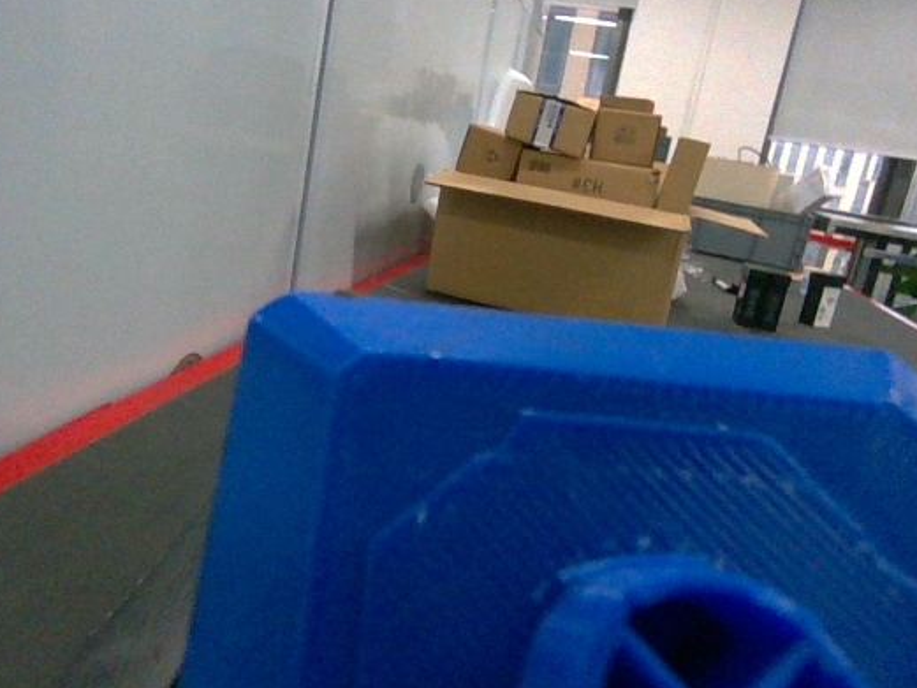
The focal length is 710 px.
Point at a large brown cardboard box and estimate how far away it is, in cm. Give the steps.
Pixel: (625, 136)
Opposite edges: (593, 133), (656, 141)
Apparent size = √((656 − 593)² + (141 − 133)²) = 64 px
Real size ≈ 11.7 cm
Depth = focal length × real size ÷ apparent size = 710 × 11.7 ÷ 64 = 129.8 cm
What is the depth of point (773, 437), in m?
0.067
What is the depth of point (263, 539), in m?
0.070
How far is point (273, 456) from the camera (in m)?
0.071
